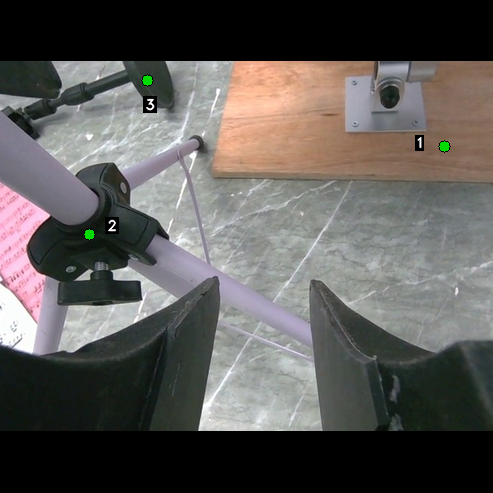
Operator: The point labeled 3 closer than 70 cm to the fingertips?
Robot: yep
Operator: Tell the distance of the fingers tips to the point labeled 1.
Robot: roughly 36.0 cm
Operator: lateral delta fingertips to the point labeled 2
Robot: left by 7.9 cm
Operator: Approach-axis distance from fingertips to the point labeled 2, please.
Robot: roughly 1.8 cm
